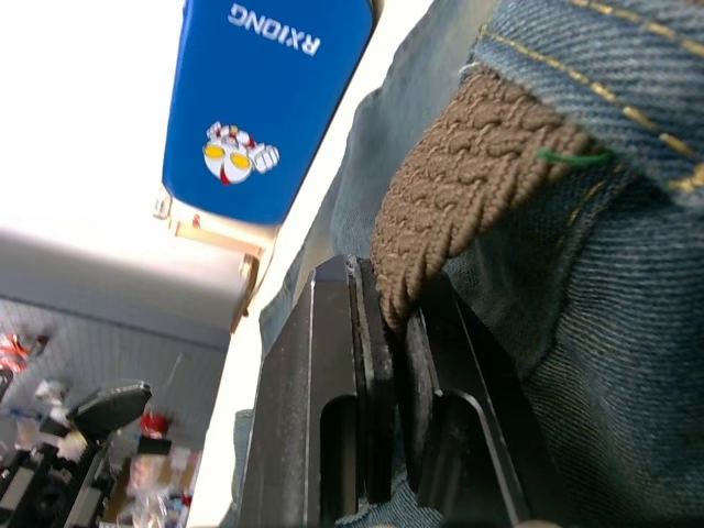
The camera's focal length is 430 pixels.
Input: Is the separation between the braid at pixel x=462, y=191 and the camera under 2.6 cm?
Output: no
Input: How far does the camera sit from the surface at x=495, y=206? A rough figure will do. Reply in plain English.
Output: The depth is 6 cm.
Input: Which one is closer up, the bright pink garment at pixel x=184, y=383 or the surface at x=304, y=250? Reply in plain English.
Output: The camera can't see the bright pink garment from here.
